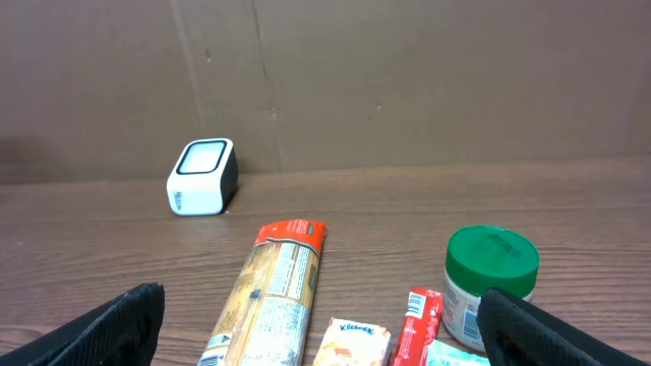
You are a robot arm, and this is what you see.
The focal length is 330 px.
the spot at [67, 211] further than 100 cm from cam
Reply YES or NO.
NO
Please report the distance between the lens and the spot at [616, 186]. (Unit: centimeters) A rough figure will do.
Approximately 48 cm
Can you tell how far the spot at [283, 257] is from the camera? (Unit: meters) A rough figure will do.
Approximately 0.35 m
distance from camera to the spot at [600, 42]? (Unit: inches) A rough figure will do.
Approximately 20 in
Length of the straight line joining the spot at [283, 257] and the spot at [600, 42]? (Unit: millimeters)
Approximately 574 mm
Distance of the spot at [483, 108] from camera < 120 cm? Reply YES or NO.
YES
